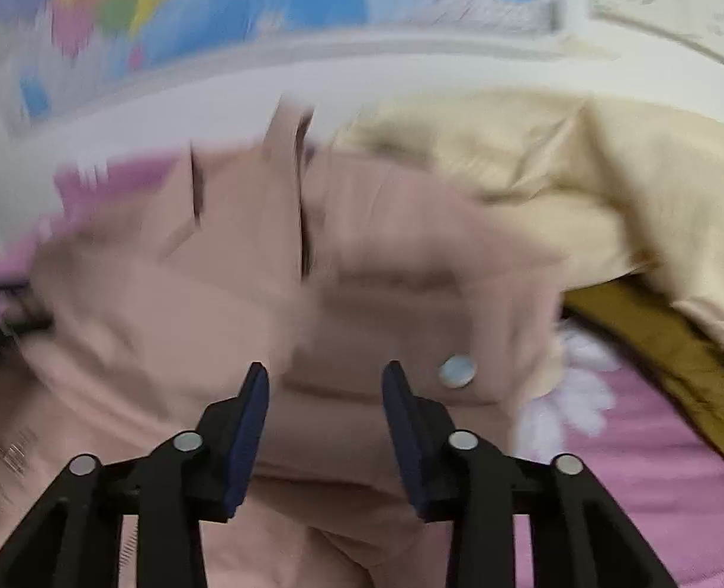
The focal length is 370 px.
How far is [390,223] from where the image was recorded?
8.10 inches

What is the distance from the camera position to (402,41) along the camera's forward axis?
10.27 inches

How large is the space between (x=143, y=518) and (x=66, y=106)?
63.7cm

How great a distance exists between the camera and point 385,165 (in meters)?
0.207

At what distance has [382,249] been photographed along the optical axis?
0.688 ft

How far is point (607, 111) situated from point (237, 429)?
0.742 ft

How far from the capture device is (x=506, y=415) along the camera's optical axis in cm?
16.0

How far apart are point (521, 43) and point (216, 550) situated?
40.2 cm

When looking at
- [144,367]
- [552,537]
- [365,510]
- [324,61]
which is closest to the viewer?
[552,537]

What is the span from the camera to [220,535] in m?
0.141

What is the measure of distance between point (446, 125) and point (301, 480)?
20.9cm

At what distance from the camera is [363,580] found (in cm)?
12.7

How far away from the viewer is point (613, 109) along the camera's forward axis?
0.151 m

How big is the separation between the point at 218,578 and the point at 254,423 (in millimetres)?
112

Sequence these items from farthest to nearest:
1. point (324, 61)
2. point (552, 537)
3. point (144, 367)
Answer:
point (324, 61) → point (144, 367) → point (552, 537)

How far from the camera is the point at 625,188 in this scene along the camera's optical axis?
137mm

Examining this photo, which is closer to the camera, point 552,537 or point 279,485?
point 552,537

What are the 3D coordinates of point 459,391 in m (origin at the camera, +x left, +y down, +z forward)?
(-0.048, 0.047, 0.168)

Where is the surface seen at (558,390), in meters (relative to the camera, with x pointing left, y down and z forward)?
(-0.116, 0.056, 0.187)

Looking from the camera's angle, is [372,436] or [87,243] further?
[87,243]

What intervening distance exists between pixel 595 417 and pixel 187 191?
15.14 inches

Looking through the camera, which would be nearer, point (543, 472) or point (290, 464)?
point (543, 472)

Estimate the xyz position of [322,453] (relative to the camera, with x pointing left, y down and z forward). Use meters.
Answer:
(0.017, 0.074, 0.159)
